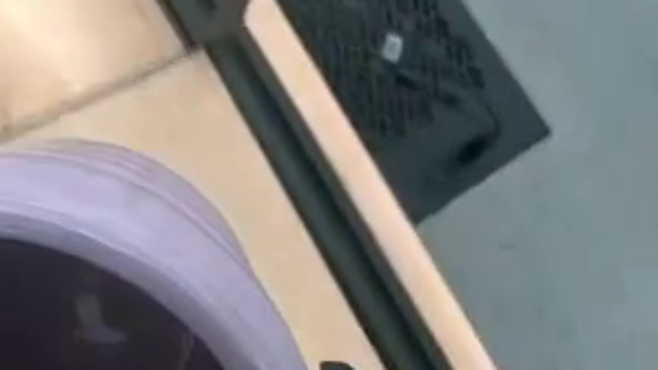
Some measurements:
lens-to-pixel [546, 204] distance: 53.1 inches
depth reading for pixel [9, 16]: 11.0 inches
measured depth of pixel [459, 158]: 24.8 inches
pixel [116, 25] camera distance: 11.5 inches
pixel [235, 196] z distance from camera: 9.5 inches
pixel [235, 196] to pixel [116, 25] dist: 4.0 inches
